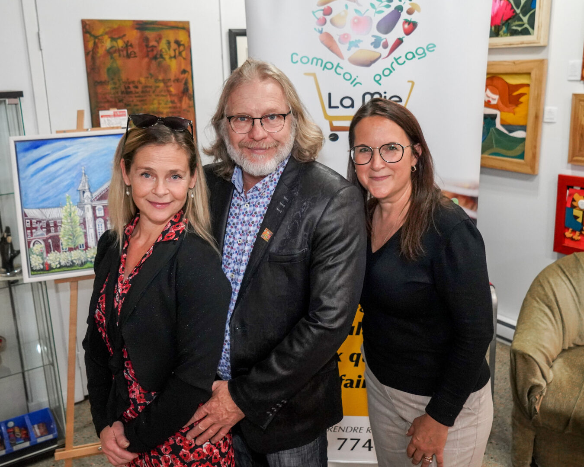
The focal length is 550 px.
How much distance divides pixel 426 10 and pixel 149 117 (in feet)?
4.35

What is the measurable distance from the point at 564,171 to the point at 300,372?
2.81 metres

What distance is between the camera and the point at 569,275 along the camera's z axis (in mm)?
2842

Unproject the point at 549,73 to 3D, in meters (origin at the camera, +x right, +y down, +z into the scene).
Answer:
(1.67, -1.04, 3.57)

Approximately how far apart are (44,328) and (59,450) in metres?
0.74

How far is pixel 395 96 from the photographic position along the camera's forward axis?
7.57 feet

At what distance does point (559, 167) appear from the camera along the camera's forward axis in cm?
360

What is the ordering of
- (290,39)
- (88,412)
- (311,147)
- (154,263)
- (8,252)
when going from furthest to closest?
(88,412), (8,252), (290,39), (311,147), (154,263)

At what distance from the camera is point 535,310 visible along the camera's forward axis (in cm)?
278

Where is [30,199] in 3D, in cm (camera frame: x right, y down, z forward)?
(-115, -15, 242)

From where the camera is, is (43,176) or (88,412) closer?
(43,176)

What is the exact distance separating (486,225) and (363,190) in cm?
281

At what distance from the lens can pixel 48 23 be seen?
2955 millimetres

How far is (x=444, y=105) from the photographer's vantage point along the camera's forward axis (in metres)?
2.32

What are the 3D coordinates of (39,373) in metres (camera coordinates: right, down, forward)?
(-1.43, 0.79, 3.12)

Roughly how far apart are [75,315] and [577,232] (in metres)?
2.99

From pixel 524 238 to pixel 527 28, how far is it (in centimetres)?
143

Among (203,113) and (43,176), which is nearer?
(43,176)

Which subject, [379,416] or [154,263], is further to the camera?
[379,416]

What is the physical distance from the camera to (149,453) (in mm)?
1540

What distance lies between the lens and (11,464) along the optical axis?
2801mm

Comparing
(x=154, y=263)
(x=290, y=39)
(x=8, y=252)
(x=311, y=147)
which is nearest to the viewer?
(x=154, y=263)

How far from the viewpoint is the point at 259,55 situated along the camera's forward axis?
90.2 inches
